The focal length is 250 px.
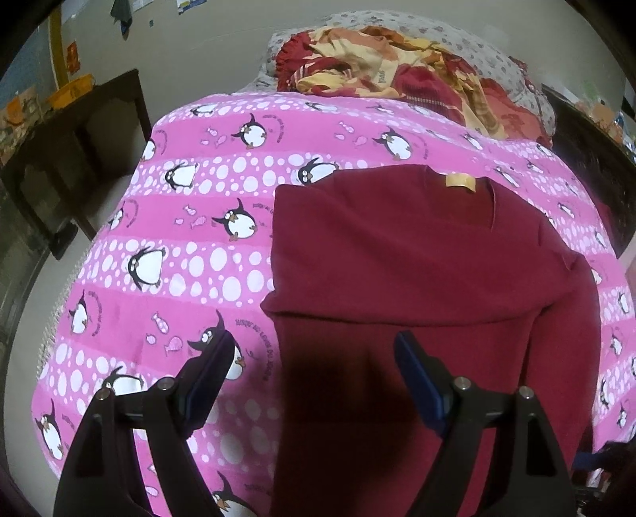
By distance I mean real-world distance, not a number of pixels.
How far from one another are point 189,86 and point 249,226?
142.2 cm

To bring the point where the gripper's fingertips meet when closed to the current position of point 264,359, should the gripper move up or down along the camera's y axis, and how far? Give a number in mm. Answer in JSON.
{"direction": "down", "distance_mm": 38}

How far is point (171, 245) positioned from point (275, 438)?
0.700 feet

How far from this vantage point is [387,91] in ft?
1.279

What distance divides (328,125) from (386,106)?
18.4 centimetres

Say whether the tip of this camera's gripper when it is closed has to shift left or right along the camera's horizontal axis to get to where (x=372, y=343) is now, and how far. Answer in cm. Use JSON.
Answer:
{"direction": "right", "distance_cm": 4.5}

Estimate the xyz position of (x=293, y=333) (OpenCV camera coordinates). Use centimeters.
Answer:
(-1.6, 5.1, 18.2)

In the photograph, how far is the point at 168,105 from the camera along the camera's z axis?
1.088m

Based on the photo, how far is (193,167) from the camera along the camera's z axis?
28.7 cm

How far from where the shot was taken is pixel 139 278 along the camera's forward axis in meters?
0.209

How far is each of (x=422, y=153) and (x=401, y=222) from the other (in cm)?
12.1

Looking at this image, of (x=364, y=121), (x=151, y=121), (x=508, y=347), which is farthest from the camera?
(x=151, y=121)

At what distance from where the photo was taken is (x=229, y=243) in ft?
0.784

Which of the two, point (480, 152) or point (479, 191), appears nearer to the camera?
point (479, 191)

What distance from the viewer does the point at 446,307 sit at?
0.617ft

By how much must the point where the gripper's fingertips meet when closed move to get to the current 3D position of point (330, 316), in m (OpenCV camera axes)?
(0.013, 0.004, 0.056)

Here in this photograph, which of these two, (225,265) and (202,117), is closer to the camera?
(225,265)

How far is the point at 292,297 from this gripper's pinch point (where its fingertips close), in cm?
6.3

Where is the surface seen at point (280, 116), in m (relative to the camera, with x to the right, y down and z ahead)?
(-0.047, -0.203, 0.284)

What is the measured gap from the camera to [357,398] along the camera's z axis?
0.503 ft

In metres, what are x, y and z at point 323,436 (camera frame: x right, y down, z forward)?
(0.006, 0.116, 0.138)

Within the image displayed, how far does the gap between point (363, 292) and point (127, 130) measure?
195.2 cm

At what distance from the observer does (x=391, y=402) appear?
0.150 m

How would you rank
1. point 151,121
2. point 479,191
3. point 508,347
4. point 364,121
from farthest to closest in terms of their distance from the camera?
point 151,121 > point 364,121 > point 479,191 > point 508,347

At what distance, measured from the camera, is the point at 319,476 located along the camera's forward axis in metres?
0.119

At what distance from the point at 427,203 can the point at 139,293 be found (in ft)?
1.066

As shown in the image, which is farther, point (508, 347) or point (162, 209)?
point (162, 209)
